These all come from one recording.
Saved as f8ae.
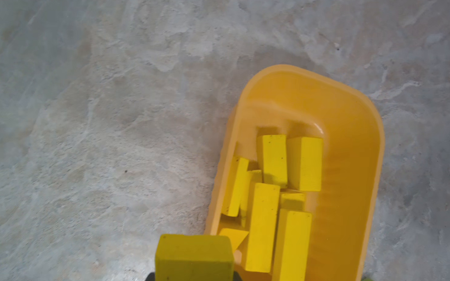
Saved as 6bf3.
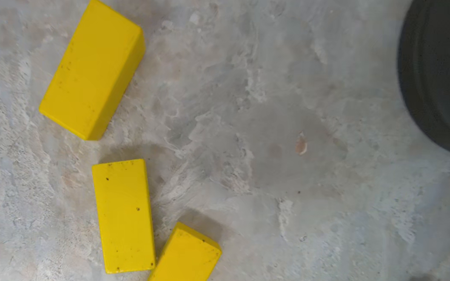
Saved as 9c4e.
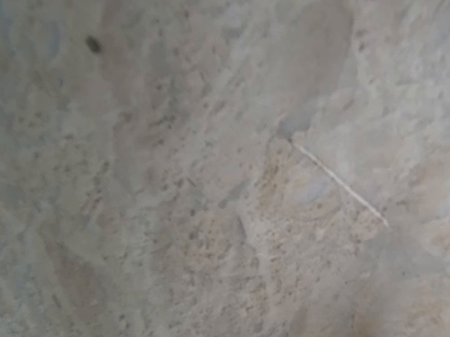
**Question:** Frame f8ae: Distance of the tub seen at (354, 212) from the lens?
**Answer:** About 23.2 centimetres from the camera.

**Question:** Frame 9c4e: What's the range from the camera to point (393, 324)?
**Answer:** I'd estimate 6.7 centimetres.

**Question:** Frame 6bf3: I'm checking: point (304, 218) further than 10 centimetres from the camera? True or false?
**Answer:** true

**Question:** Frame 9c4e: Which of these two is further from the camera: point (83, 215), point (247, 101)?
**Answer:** Point (83, 215) is further.

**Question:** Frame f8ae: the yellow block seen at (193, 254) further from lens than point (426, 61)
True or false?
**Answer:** false

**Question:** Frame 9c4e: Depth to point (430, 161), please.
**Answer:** Depth: 5.9 centimetres.

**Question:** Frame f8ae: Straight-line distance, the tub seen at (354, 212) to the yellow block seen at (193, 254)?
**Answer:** Approximately 22.0 centimetres.

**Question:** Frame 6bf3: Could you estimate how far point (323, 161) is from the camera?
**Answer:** Depth: 19.4 centimetres.

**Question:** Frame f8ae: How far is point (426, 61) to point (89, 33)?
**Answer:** It's about 45.5 centimetres.

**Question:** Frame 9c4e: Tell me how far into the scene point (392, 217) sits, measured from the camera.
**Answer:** I'd say 6.4 centimetres.

